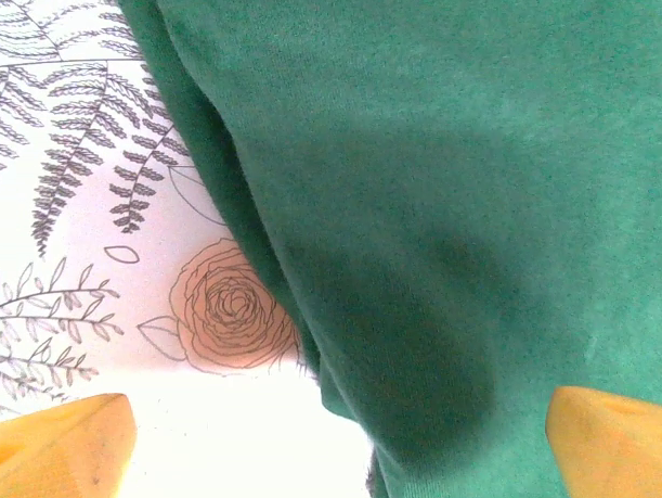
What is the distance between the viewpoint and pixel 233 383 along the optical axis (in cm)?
12.5

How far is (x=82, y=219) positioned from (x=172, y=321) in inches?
1.48

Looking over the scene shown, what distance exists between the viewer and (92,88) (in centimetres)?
11.9

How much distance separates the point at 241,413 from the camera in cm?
12.5

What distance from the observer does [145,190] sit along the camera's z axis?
121 millimetres

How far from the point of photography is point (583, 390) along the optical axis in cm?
8.5

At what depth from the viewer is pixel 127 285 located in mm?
119

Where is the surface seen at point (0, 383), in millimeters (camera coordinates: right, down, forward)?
(-88, 36, 110)

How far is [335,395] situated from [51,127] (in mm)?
112

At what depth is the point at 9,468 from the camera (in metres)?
0.062

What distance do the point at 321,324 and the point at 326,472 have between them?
0.049 m

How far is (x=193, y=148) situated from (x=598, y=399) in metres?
0.117

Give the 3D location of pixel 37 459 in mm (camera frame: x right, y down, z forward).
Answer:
(-46, 33, 66)

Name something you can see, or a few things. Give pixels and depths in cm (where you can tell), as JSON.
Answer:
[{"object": "green shirt", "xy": [448, 156]}, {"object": "tablecloth", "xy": [47, 353], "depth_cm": 11.3}]

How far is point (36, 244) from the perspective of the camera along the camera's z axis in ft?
0.373
